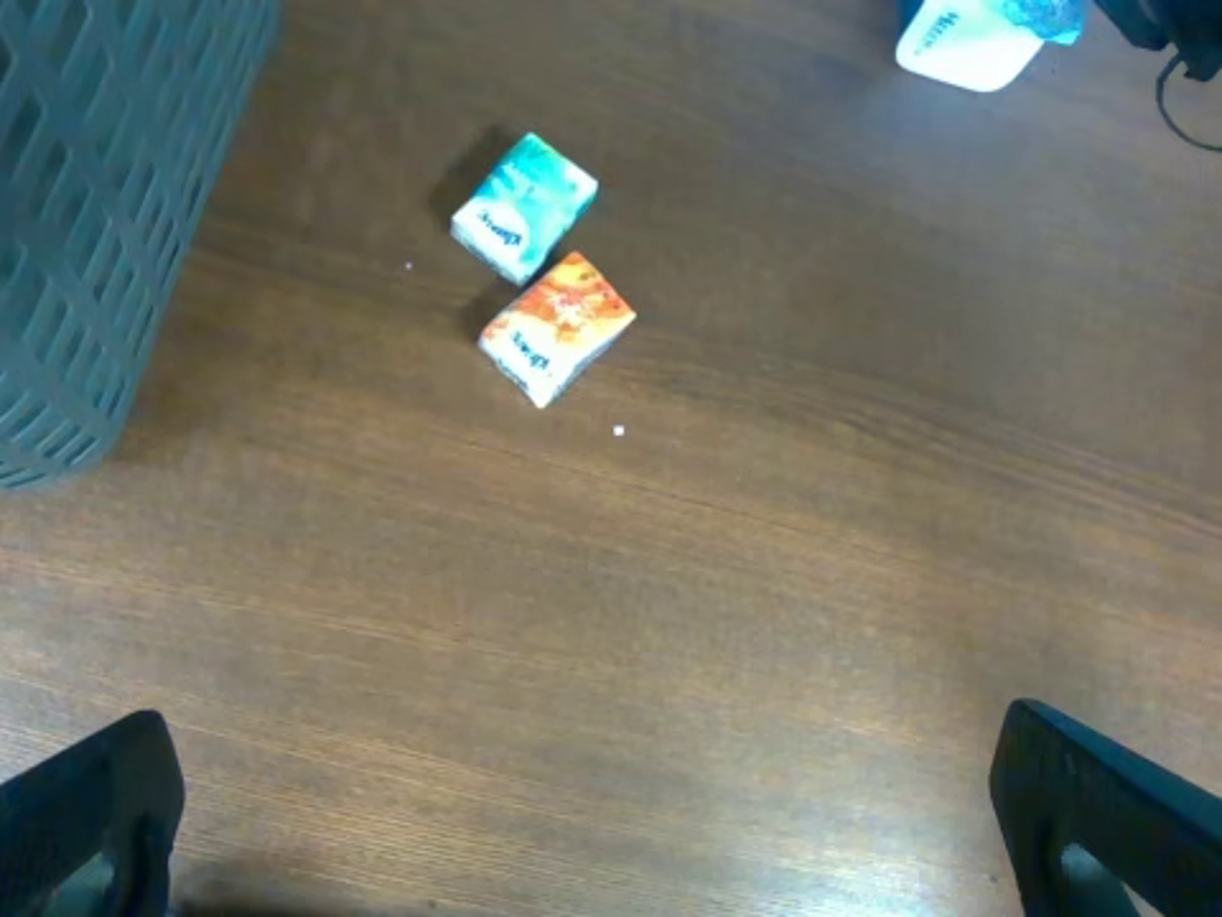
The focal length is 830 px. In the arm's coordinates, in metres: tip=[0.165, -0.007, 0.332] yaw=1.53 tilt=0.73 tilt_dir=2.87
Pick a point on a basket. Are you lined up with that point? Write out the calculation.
Basket: pixel (11, 143)
Going straight down, the gripper lands at: (451, 689)
Error right in the image ≈ -0.148 m
Error up in the image ≈ 0.160 m
Image right, in the arm's axes = (cos(yaw), sin(yaw)) = (cos(1.53), sin(1.53)) = (0.041, 0.999)
Image up, in the arm's axes = (-sin(yaw), cos(yaw)) = (-0.999, 0.041)
Move = error right × image right + error up × image up = -0.148 × (0.041, 0.999) + 0.160 × (-0.999, 0.041) = (-0.166, -0.141) m
Target = tip + move = (0.165, -0.007) + (-0.166, -0.141) = (-0.001, -0.148) m
Length of the move = √((-0.166)² + (-0.141)²) = 0.218 m
Lined up (within 0.02 m)? 0.218 ≥ 0.02, so no
